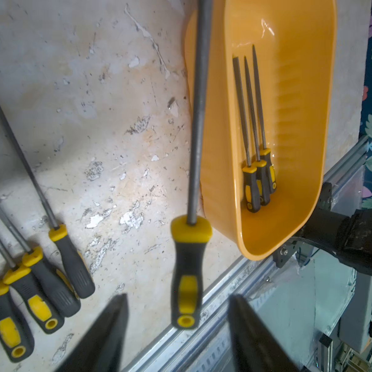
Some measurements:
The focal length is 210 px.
Between the point at [260, 307] and the storage box at [295, 129], the greater distance from the camera belongs to the point at [260, 307].
Checking the point at [263, 284] against the point at [231, 317], the farther from the camera turns out to be the point at [263, 284].
Measured from the camera, the point at [258, 207] sits behind the point at [21, 233] by 13cm.
The point at [222, 30] appears at a camera distance of 14cm.
In camera coordinates, the point at [249, 195] has a depth of 28cm.
